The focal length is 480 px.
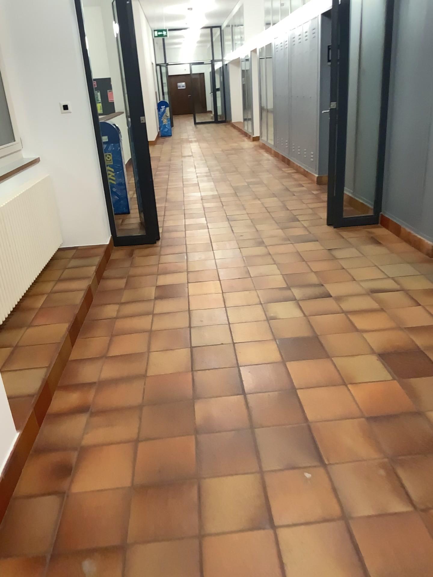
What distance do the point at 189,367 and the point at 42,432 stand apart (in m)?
0.79

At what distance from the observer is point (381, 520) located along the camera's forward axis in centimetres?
160

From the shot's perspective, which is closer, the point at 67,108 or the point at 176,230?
the point at 67,108

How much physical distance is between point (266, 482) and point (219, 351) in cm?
99

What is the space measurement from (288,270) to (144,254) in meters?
1.36

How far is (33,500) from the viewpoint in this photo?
1.78 meters

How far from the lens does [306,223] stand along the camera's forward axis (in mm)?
4879

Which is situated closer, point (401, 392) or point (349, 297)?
point (401, 392)

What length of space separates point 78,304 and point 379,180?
309 centimetres

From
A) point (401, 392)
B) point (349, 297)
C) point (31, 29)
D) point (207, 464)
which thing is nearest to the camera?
point (207, 464)

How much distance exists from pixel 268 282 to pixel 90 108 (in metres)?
2.11

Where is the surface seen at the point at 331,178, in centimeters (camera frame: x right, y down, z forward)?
(113, -102, 470)

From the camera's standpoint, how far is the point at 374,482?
5.74 feet

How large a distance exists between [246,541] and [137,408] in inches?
34.6

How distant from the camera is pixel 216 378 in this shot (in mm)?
2449

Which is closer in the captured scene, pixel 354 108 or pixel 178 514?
pixel 178 514

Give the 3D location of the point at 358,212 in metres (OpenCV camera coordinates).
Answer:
(1.48, -0.73, 4.99)

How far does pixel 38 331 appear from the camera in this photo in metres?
2.85

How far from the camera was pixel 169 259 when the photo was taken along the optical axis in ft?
13.8

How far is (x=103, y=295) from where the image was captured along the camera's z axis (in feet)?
11.7

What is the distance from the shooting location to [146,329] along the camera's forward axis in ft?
9.87

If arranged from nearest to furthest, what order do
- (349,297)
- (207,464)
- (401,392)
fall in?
(207,464)
(401,392)
(349,297)

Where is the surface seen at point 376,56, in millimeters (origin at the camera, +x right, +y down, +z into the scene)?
(1448, -2031, 4328)
